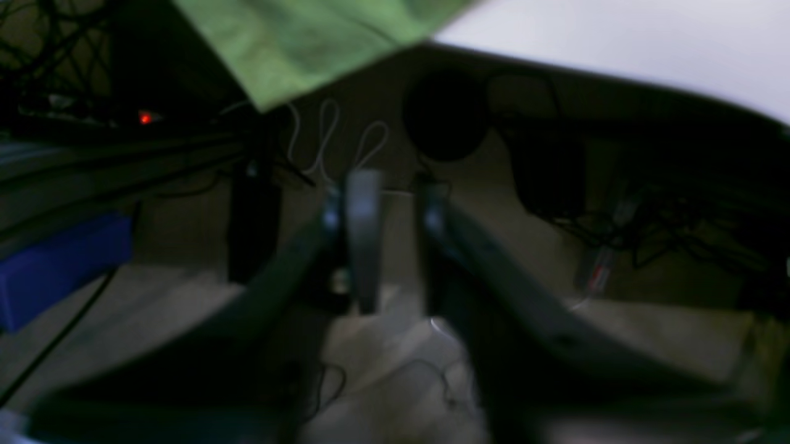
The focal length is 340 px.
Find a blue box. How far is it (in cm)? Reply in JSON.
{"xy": [56, 266], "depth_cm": 22.5}
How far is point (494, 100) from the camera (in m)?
0.807
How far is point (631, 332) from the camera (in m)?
1.012
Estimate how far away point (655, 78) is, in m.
0.163
